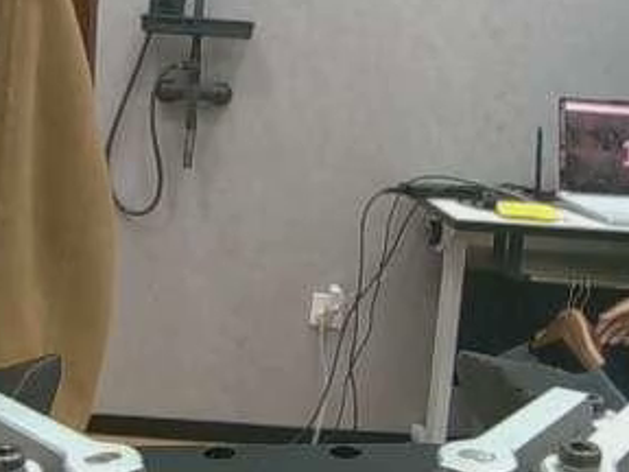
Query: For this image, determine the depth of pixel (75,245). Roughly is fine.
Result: About 76 centimetres
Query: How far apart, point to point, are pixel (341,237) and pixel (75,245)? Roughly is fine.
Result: About 160 centimetres
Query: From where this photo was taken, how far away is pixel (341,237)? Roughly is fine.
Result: About 233 centimetres
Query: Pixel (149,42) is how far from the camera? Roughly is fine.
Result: About 217 centimetres
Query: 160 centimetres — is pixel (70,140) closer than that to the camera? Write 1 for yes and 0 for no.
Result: 1
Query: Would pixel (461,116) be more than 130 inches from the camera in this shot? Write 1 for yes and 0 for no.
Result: 0
